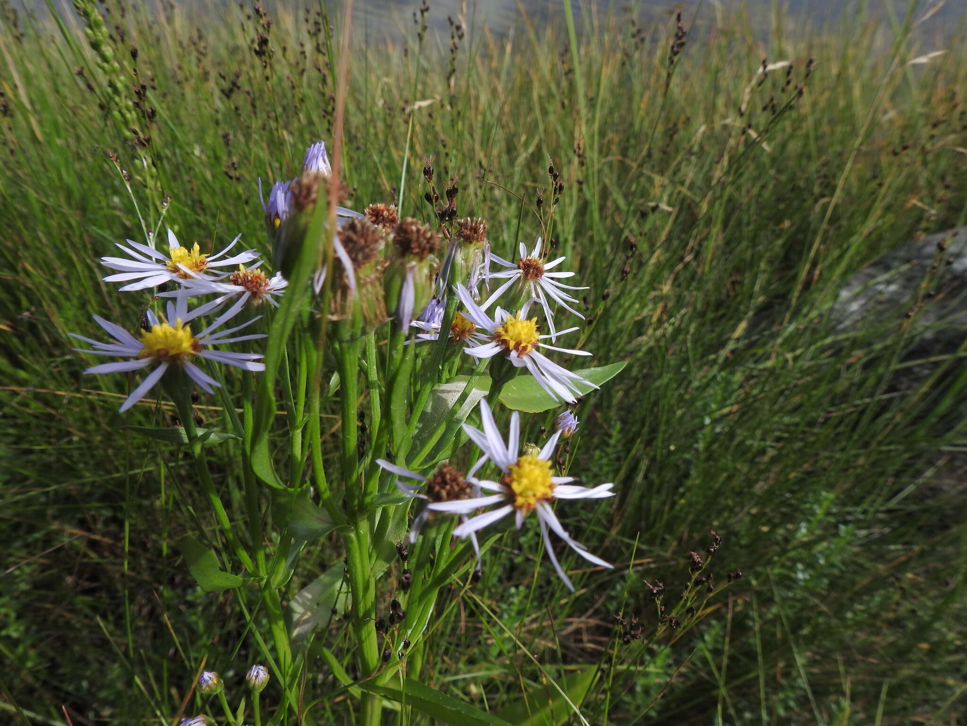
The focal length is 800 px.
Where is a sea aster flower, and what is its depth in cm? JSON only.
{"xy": [173, 347], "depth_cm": 13.7}
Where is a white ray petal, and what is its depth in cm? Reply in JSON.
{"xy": [481, 521], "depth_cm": 12.6}
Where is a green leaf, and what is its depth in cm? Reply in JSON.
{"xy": [540, 398], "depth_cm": 16.3}
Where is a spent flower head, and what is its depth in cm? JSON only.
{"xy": [435, 495], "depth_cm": 12.3}
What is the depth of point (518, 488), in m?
0.129
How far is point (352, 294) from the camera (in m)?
0.121
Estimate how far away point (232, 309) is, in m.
0.150
